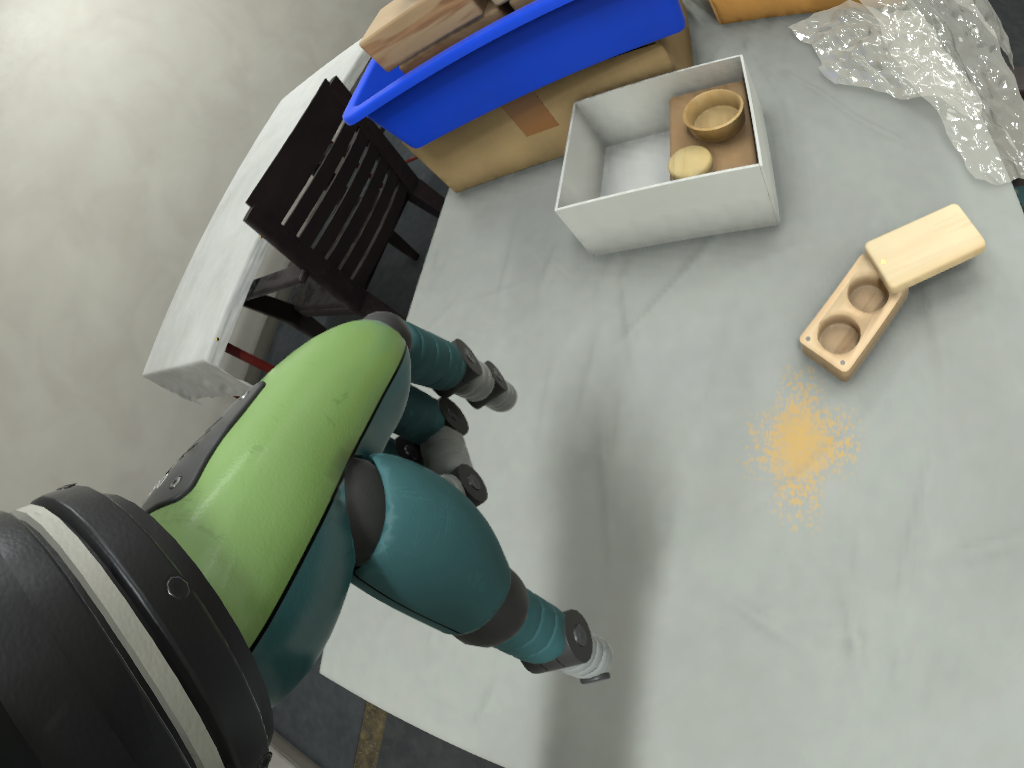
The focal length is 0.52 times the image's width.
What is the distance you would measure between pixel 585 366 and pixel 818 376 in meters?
0.215

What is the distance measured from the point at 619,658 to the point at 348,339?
0.356m

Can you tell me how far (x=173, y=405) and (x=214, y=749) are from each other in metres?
2.635

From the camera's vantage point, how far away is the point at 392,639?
49.8 cm

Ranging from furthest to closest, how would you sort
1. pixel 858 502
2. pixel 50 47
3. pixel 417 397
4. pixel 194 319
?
pixel 50 47, pixel 194 319, pixel 858 502, pixel 417 397

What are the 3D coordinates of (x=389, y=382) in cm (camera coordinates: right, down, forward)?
(-2.8, 0.0, 11.8)

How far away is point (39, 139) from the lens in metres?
1.528

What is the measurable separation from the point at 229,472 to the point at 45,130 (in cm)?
279.9

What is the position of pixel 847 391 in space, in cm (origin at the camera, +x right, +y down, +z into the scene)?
(25.4, 0.6, 34.6)

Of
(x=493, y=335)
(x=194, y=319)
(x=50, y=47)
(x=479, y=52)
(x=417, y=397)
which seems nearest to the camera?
(x=417, y=397)

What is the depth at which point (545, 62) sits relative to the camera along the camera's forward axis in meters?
0.480

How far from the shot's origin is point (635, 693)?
0.349 metres

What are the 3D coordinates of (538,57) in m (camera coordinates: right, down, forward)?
(0.027, -0.336, 0.474)

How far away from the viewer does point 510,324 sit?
0.576 m

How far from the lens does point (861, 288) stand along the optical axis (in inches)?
14.15

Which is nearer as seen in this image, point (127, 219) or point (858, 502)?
point (858, 502)

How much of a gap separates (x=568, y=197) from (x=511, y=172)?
8.42 inches

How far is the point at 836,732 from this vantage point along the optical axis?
0.837ft

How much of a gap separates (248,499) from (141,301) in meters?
2.616

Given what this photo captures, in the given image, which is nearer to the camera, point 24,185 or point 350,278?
point 350,278

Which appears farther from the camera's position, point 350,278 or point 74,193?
point 74,193

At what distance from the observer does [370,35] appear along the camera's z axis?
46.8cm

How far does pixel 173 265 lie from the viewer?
216.6 centimetres
